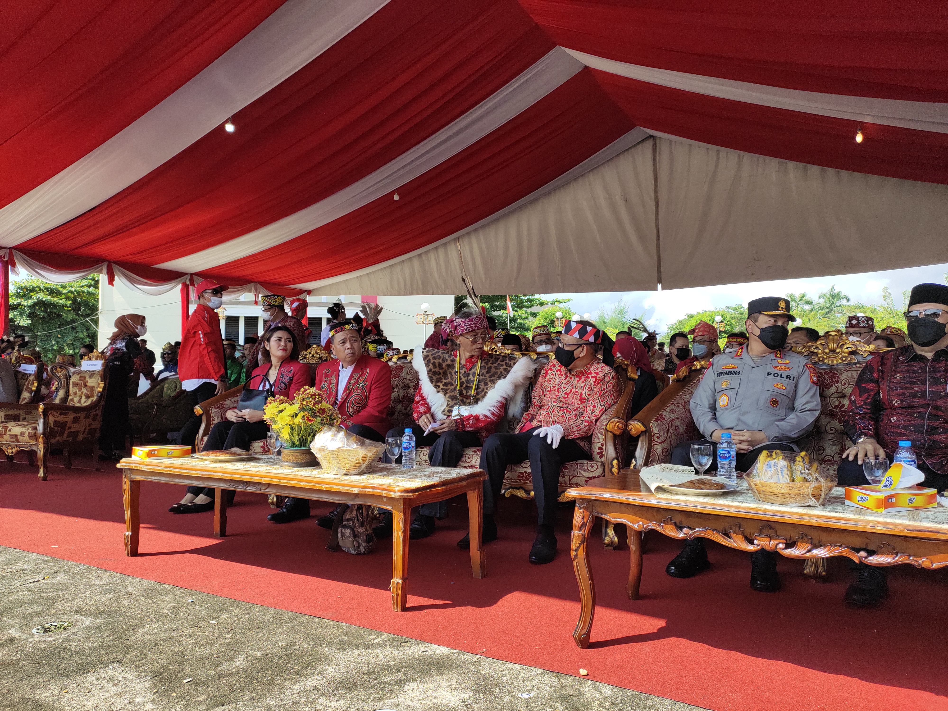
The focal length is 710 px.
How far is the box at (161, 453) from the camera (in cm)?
345.3
